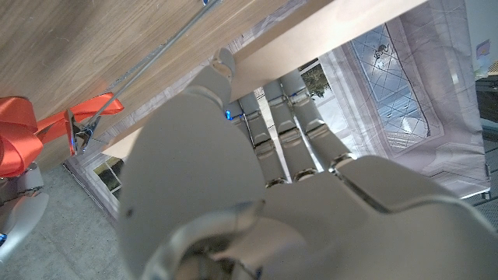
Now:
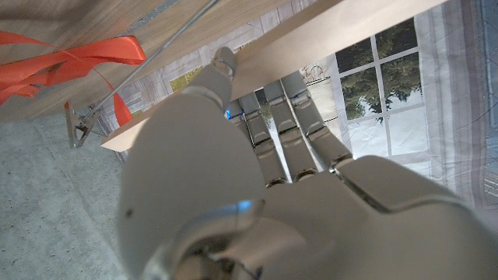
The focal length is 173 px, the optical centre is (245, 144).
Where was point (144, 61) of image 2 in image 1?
[121, 108]
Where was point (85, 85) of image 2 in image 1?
[64, 141]
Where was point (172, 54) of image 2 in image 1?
[141, 99]
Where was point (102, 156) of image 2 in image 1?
[81, 210]
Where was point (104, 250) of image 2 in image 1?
out of view
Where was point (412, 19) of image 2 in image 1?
hidden
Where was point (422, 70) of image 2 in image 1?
[326, 74]
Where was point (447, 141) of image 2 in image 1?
[357, 117]
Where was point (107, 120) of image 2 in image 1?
[84, 171]
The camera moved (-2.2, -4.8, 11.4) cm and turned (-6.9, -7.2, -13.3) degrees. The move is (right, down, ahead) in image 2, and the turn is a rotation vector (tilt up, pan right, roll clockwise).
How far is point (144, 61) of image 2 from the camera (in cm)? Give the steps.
In image 1: (121, 108)
Lens distortion: small, but non-square pixels can throw off triangulation
Depth ≈ 38.0 cm
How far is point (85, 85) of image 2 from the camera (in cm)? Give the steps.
In image 1: (64, 141)
Lens distortion: small
Without the rotation = (64, 141) rotated by (6.9, 7.2, 13.3) degrees = (108, 86)
Disparity in x = 108 - 85 = 23 px
Pixels from centre = 108 - 245 = -137 px
Depth = (focal length * move right - pixels from centre * move ahead) / disparity = (173 * (-2.2) - (-137) * 11.4) / 23 = (-380.6 - (-1561.8)) / 23 = 1181.2 / 23 = 51.4 cm
